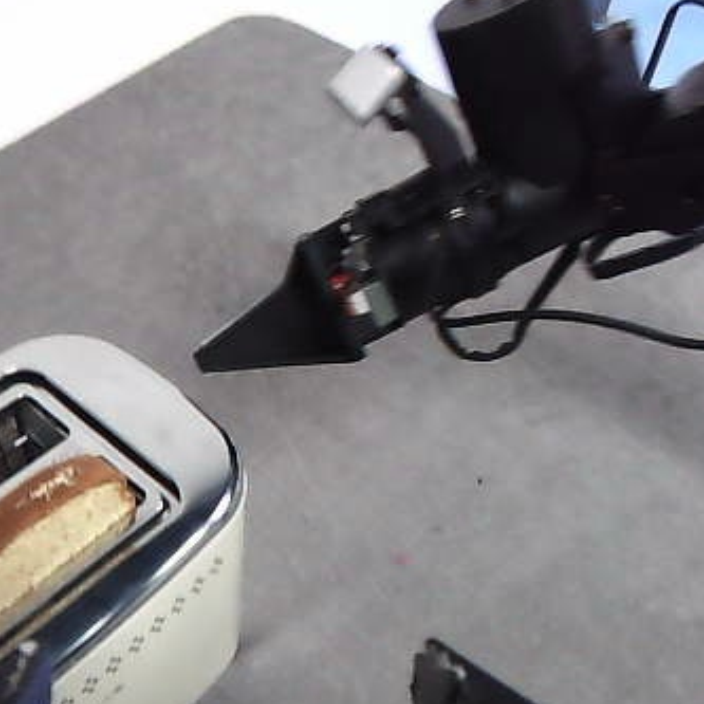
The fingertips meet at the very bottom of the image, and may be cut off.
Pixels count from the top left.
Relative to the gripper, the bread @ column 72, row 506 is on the left.
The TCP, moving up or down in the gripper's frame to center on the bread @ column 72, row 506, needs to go 6.9 cm down.
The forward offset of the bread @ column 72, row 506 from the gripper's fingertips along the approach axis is 23.3 cm.
